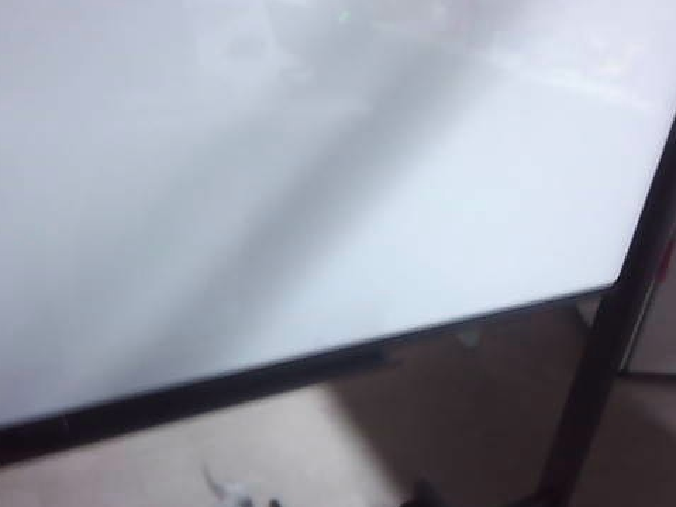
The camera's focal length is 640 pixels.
<question>From this vantage point, how far off is the whiteboard at (207, 141), in cm? Format: JSON</question>
<answer>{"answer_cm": 41.6}</answer>
<question>What's the depth of the spot at pixel (296, 247) in this frame, in cm? Format: JSON</question>
<answer>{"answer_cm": 49.2}</answer>
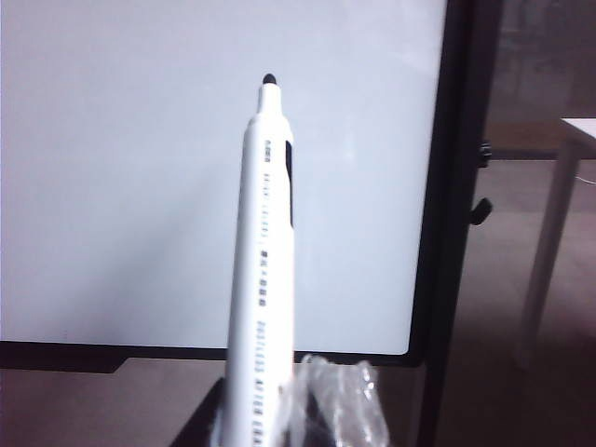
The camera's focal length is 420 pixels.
<question>From this vantage point, how far off is the spot at pixel (126, 115), in cm? Format: JSON</question>
<answer>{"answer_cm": 36.1}</answer>
<question>What's the depth of the white table leg at (549, 242) in this frame, in cm? Format: JSON</question>
<answer>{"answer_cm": 116.9}</answer>
